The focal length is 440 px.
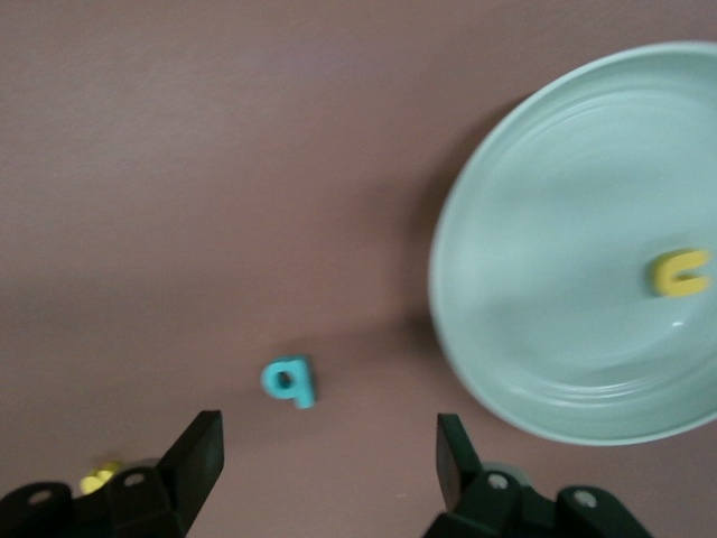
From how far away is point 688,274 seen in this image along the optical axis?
228 millimetres

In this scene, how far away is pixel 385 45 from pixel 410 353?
0.161 metres

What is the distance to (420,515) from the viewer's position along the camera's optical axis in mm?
281

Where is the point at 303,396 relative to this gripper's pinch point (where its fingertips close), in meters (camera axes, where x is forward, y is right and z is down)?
(0.084, -0.022, 0.012)

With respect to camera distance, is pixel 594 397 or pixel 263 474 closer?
pixel 594 397

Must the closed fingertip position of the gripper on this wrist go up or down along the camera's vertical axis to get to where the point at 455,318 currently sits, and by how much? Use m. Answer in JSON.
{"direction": "up", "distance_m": 0.035}

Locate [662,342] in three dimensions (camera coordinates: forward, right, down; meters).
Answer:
(0.240, 0.169, 0.040)

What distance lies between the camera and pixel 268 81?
0.209 metres

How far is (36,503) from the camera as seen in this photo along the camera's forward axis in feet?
0.322

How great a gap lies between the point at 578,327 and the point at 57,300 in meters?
0.292

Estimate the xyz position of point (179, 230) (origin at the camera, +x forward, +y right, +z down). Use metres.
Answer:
(0.230, -0.097, -0.022)

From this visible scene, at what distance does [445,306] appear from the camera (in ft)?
0.714

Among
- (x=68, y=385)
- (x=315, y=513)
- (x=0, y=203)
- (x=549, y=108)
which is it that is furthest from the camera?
(x=315, y=513)

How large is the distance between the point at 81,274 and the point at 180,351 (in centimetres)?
6.9

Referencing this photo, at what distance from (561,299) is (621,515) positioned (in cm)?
15.3

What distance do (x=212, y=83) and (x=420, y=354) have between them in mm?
179

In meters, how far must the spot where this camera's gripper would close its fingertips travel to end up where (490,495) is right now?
0.074

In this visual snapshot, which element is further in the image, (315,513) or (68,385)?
(315,513)

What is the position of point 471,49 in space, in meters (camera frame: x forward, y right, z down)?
(0.204, 0.052, -0.105)

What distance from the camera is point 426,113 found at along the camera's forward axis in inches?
8.35

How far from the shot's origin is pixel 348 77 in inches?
8.20

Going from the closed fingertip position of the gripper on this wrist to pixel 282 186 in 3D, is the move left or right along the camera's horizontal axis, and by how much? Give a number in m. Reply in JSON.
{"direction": "left", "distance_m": 0.029}

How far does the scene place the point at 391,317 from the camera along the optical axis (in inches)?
9.53

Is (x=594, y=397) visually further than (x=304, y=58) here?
Yes

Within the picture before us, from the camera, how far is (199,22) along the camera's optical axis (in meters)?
0.202

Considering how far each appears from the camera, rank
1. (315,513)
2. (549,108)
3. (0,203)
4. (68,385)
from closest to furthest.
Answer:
(549,108), (0,203), (68,385), (315,513)
